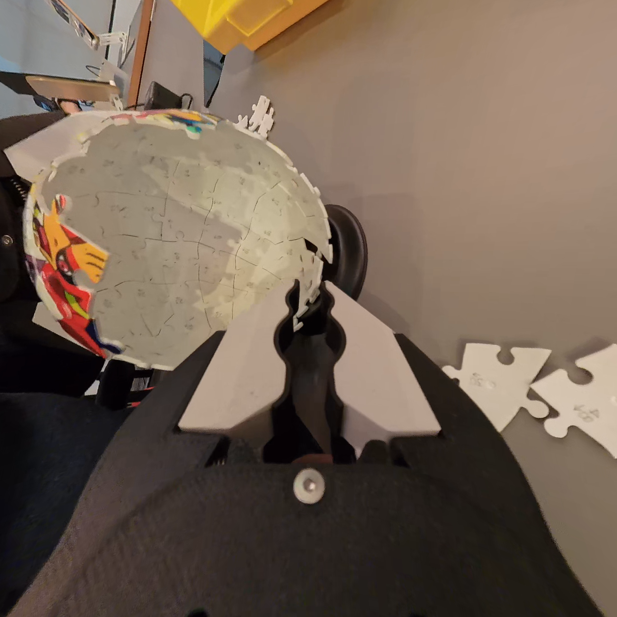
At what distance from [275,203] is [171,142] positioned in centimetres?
5.8

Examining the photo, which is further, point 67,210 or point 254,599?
point 67,210

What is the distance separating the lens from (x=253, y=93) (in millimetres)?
291

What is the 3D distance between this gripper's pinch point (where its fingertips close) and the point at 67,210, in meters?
0.110

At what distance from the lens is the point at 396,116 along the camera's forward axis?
0.149 m

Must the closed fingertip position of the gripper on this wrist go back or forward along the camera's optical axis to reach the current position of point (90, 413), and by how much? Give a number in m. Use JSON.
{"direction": "forward", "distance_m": 0.059}

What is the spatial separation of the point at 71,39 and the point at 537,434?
536.3cm

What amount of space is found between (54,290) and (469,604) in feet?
0.389

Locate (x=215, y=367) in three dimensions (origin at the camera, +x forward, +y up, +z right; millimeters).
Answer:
(80, -18, -29)

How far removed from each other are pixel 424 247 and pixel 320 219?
5.6 centimetres

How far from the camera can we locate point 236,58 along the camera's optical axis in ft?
1.124

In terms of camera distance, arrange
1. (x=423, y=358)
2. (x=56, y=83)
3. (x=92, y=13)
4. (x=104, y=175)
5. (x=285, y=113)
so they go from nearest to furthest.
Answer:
(x=423, y=358) < (x=104, y=175) < (x=285, y=113) < (x=56, y=83) < (x=92, y=13)

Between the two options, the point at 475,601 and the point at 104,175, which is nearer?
the point at 475,601

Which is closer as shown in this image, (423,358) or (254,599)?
(254,599)

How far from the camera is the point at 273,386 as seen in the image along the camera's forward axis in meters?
0.074

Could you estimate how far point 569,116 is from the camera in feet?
0.310

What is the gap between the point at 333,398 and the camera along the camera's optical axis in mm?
72

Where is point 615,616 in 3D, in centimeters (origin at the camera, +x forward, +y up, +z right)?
(7.5, -8.9, 8.9)

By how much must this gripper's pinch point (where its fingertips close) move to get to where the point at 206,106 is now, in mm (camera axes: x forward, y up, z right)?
(277, 321, -169)

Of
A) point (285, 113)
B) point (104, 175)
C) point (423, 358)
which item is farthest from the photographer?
point (285, 113)

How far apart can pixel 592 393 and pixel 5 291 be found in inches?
10.57

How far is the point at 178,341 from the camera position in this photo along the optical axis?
0.488 feet

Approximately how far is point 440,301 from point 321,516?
0.103m

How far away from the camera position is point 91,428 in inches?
7.66

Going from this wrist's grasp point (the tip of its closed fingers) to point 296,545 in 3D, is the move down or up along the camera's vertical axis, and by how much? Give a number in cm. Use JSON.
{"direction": "down", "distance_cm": 5.4}

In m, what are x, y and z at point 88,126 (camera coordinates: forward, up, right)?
(0.132, 0.093, -0.113)

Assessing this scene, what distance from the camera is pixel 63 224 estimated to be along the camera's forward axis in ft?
0.242
